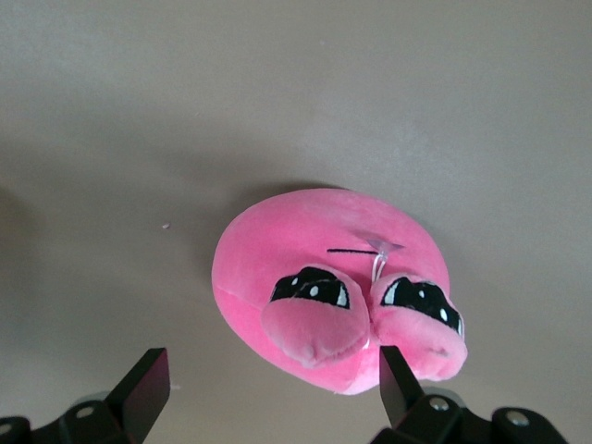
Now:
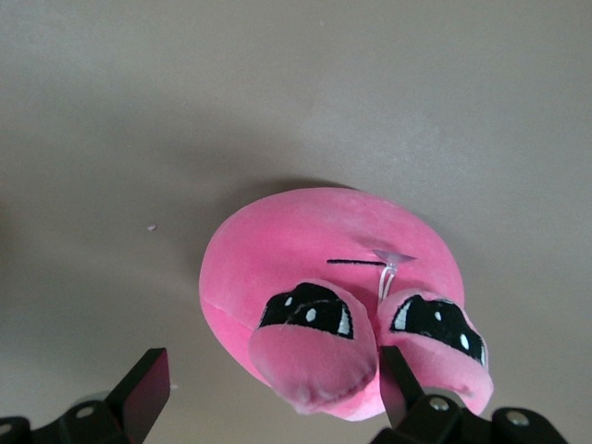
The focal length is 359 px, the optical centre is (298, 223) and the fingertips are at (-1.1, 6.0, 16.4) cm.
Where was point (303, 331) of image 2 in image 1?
[307, 303]
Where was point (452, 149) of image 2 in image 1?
[440, 155]
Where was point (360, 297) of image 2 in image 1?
[355, 279]
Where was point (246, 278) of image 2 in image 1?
[256, 266]
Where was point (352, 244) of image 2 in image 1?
[349, 236]
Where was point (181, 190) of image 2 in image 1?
[193, 191]
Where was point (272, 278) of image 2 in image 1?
[279, 266]
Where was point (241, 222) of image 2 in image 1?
[251, 218]
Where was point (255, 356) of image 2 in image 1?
[268, 324]
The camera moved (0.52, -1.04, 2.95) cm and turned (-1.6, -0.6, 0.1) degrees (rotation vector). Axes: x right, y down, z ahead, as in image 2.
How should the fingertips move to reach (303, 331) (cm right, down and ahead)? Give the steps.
Same point in image 1: (307, 303)
Lens distortion: small
Corrected for the turn = (307, 303) rotated by (1.6, 0.6, -0.1) degrees = (311, 293)
Parallax in y = 293 - 331 = -38 px
Pixels from centre = 293 - 223 = 70 px
Depth = (focal length × move down - pixels from centre × move ahead) / parallax = (359 × (-1.04) - 70 × 2.95) / (-38) = (-373.36 - 206.5) / (-38) = -579.86 / (-38) = 15.3 cm
Right of the camera = (x - centre x) × depth / focal length = (303 - 298) × 15.3 / 359 = 0.2 cm
Down from the camera = (y - centre y) × depth / focal length = (331 - 223) × 15.3 / 359 = 4.6 cm
Offset = (right, down, depth) - fingertips = (0.2, 4.6, 15.3) - (-1.1, 6.0, 16.4) = (1.3, -1.4, -1.1) cm
Would the fingertips close on that exact spot? maybe
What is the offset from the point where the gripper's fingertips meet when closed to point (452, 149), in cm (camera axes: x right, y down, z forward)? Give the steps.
Same point in image 1: (440, 155)
Lens distortion: small
Corrected for the turn = (440, 155) rotated by (1.6, 0.6, -0.1) degrees = (445, 144)
Parallax in x = 445 - 452 = -7 px, too small to triangulate
Estimated depth ≈ 30.1 cm
Right of the camera ≈ 13.1 cm
Down from the camera ≈ -6.3 cm
Offset = (right, down, depth) - fingertips = (13.1, -6.3, 30.1) - (-1.1, 6.0, 16.4) = (14.2, -12.3, 13.7) cm
Would the fingertips close on that exact spot? no
